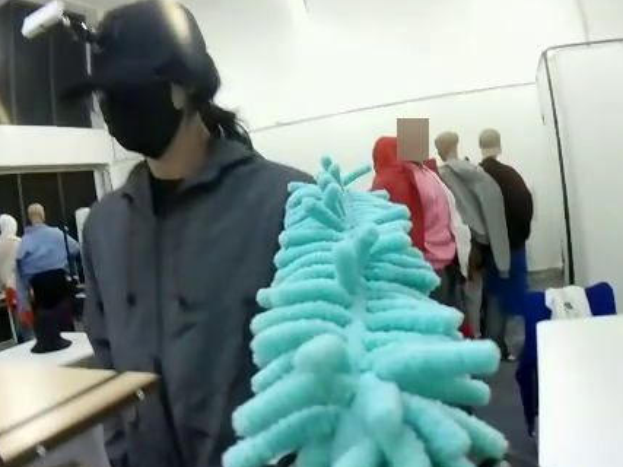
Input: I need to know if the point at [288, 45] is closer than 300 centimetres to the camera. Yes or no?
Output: No
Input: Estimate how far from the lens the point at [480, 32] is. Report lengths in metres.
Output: Approximately 5.044 metres
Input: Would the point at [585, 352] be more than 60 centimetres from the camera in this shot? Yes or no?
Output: Yes
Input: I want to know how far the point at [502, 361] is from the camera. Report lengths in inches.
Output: Approximately 123.7 inches
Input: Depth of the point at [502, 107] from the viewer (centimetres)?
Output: Approximately 505.7 centimetres
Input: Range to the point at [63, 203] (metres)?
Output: Approximately 6.712 metres
